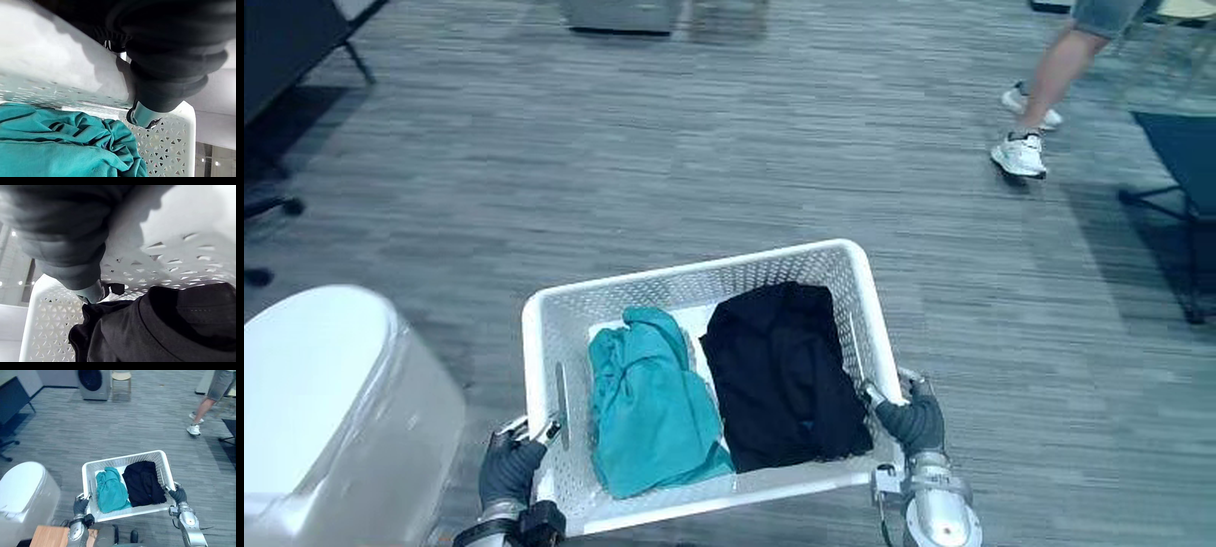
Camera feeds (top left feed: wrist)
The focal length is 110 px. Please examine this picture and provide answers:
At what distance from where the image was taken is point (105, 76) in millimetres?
69

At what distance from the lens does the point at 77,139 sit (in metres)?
0.13

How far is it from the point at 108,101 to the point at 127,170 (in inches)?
5.03

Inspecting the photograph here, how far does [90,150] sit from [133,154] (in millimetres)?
89

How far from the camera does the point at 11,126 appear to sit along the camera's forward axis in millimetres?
99

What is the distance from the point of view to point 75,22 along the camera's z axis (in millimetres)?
74

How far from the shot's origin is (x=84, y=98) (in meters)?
0.08

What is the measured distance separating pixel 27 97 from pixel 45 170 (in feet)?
0.20

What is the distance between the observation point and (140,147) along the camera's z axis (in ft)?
0.74

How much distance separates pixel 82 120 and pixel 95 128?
22mm

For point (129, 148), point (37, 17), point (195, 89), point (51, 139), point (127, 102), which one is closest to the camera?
point (37, 17)

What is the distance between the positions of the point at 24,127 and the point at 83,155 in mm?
61

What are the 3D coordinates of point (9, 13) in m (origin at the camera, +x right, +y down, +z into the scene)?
(-0.038, -0.027, 0.037)

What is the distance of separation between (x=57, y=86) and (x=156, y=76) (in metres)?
0.05

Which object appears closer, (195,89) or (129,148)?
(195,89)

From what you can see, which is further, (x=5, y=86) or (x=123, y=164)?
(x=123, y=164)

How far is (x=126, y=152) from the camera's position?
17.2 cm

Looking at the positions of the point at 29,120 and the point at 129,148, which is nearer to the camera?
the point at 29,120

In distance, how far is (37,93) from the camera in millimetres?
76

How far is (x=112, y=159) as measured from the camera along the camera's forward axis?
0.13 m

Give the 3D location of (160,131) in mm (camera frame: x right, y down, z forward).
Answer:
(73, 73, 207)

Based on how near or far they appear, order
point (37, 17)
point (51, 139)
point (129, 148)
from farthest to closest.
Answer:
point (129, 148)
point (51, 139)
point (37, 17)

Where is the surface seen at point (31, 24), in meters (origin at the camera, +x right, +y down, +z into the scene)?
(-0.034, -0.026, 0.042)
